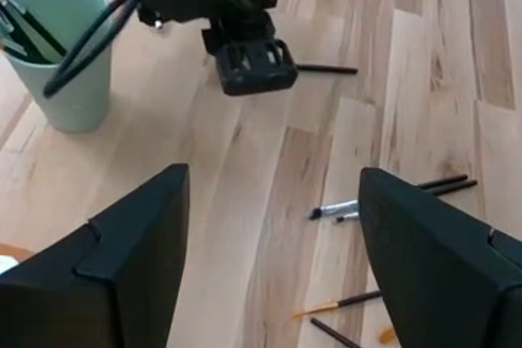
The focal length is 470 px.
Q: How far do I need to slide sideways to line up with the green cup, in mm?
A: Left 142 mm.
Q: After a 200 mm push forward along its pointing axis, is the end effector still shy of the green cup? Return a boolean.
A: True
